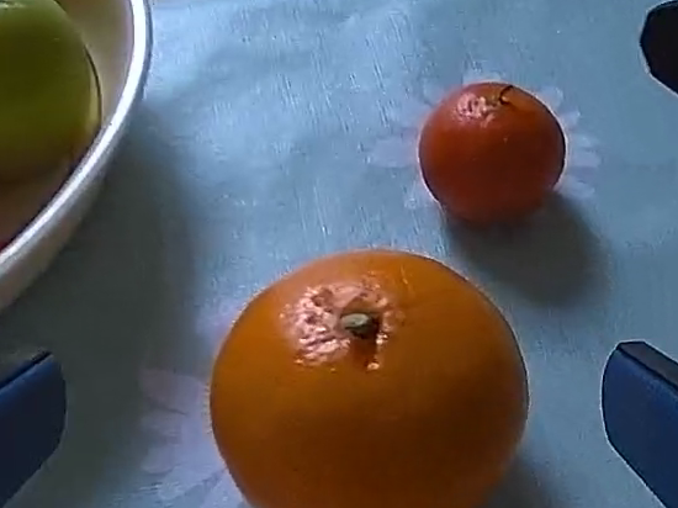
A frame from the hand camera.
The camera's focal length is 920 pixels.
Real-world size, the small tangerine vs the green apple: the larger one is the green apple.
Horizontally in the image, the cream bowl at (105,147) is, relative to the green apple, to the right.
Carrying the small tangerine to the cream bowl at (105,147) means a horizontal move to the left in the frame.
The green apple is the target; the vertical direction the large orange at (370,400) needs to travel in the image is up.
